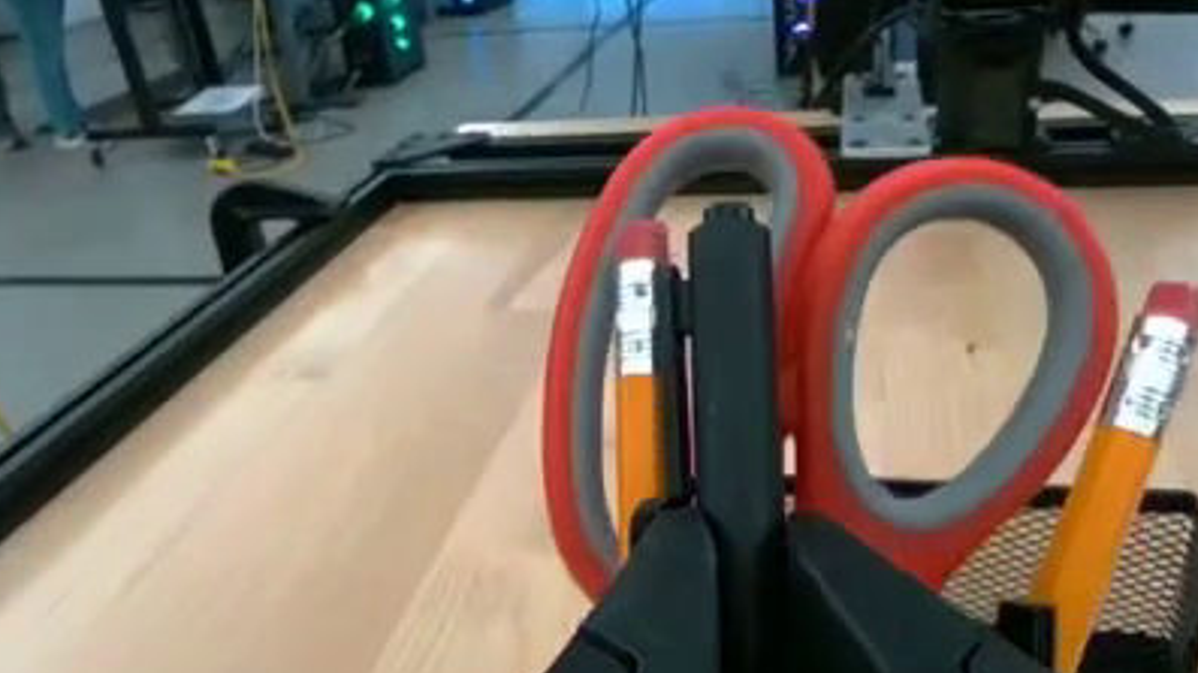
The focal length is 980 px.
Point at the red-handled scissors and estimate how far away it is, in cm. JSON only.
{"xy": [930, 529], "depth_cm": 11.3}
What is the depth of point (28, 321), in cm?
266.3
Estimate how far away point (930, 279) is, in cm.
46.2
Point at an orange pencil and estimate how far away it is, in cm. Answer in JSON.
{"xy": [1124, 445], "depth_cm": 11.7}
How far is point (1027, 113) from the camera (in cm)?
54.6
